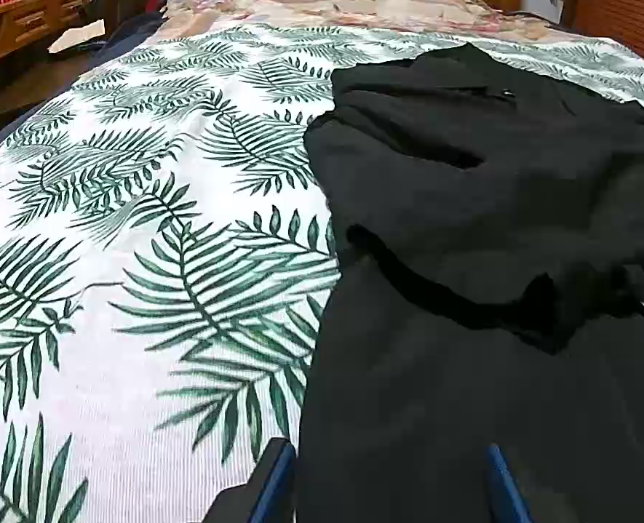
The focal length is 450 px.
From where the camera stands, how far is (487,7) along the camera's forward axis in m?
1.48

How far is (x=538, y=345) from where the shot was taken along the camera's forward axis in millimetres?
152

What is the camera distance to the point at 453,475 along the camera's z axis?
107mm

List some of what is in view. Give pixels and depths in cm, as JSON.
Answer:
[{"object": "black coat", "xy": [547, 363], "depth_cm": 14.4}, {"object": "bed", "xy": [74, 290], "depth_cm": 20.6}]

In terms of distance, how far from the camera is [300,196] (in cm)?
28.5

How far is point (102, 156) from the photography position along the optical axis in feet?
1.19

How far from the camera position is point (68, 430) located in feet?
0.43

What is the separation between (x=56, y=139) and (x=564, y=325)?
50.6 centimetres

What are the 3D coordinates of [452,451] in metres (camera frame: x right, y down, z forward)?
(0.036, 0.052, 0.113)

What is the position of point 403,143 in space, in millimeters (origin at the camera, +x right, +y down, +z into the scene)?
(59, -91, 333)

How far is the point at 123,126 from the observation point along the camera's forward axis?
0.42 m

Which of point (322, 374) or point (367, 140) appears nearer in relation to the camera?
point (322, 374)

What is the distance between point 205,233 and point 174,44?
79.9 centimetres

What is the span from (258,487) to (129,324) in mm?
109

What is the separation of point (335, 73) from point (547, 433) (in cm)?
46.7

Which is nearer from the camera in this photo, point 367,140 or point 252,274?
point 252,274

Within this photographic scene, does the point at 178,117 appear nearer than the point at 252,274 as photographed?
No

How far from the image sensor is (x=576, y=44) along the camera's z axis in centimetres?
90.6
